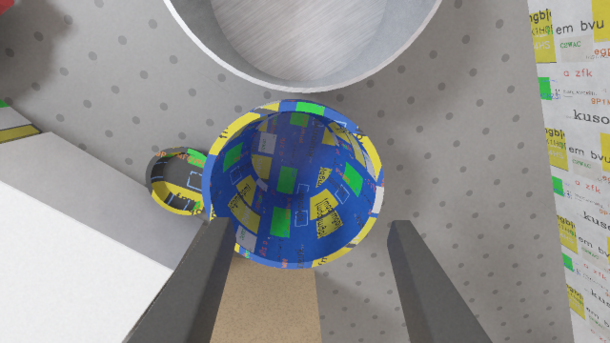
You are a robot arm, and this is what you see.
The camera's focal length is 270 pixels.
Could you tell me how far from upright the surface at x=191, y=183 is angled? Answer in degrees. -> 90
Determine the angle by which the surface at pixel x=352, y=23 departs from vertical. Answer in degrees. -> 90
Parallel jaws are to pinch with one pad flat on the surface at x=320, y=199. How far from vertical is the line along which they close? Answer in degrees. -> 76
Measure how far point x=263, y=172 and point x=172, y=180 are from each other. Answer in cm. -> 8.3
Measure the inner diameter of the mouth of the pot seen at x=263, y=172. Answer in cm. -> 9.8
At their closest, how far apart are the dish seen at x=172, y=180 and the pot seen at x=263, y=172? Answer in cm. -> 2.0
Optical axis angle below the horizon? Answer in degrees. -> 70
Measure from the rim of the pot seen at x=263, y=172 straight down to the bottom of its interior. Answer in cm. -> 8.2
